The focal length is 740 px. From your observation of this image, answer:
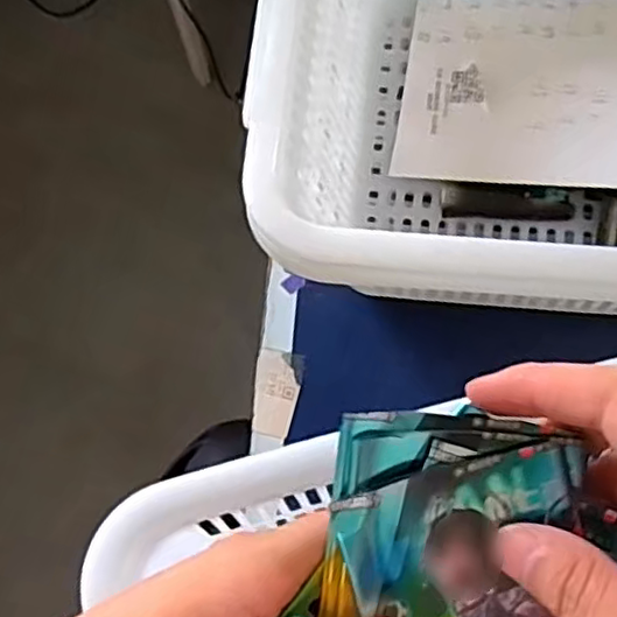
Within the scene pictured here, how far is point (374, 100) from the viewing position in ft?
1.537

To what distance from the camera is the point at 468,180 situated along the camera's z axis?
0.433 meters

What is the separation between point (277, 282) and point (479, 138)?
14.5 centimetres

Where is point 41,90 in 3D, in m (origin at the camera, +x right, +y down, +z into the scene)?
(-0.447, -0.359, 1.398)

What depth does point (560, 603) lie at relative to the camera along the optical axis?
0.188 meters

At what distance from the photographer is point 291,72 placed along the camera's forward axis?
368 mm

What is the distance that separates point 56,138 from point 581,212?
1.183m

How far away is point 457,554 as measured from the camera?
206mm

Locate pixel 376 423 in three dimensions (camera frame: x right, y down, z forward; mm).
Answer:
(21, 35, 213)

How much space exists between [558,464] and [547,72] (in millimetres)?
302

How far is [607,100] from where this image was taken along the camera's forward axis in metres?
0.428

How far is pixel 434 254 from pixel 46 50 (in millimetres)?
1225

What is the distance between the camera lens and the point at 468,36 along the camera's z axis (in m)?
0.469

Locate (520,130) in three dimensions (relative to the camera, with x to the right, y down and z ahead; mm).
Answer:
(124, -99, 434)

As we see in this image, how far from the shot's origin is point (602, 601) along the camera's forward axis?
17.7 centimetres

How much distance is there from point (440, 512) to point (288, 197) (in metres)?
0.182

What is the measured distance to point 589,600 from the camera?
0.180 metres
